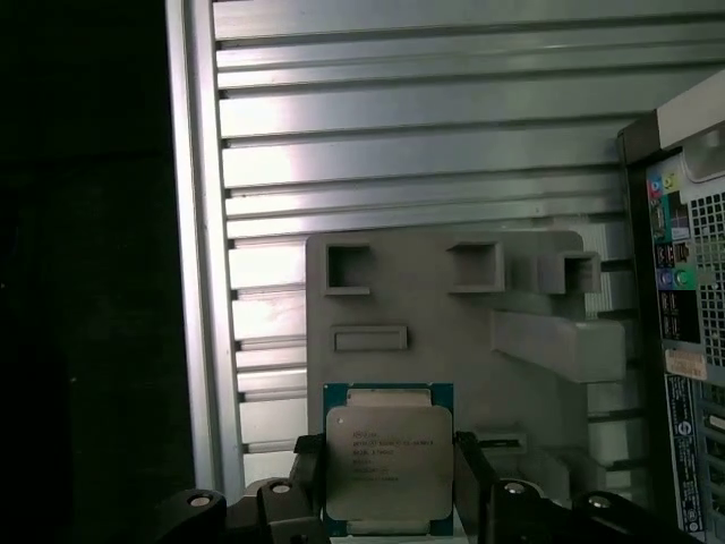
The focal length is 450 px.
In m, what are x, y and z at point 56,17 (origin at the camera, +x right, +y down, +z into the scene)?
(-0.800, -0.681, 1.170)

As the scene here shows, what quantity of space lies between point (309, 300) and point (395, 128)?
0.500ft

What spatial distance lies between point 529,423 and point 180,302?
1025 millimetres

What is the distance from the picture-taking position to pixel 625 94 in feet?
1.19

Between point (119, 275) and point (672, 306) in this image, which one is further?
point (119, 275)

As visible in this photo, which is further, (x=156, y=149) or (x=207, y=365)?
(x=156, y=149)

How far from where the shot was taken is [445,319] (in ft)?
1.14

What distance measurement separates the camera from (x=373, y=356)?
1.130ft

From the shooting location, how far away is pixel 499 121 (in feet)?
1.18

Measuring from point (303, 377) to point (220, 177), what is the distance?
0.558 ft

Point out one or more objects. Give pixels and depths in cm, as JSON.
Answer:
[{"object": "slatted metal table", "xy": [397, 115], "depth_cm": 35.8}]

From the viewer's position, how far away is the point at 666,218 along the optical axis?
0.32m

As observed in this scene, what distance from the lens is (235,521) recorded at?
0.10 meters

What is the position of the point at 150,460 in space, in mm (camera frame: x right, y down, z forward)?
(-548, 480, 1161)

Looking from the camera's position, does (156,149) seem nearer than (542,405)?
No

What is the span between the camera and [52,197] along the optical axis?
3.826ft

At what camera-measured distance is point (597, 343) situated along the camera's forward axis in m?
0.21

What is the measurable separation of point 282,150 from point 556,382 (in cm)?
28.2
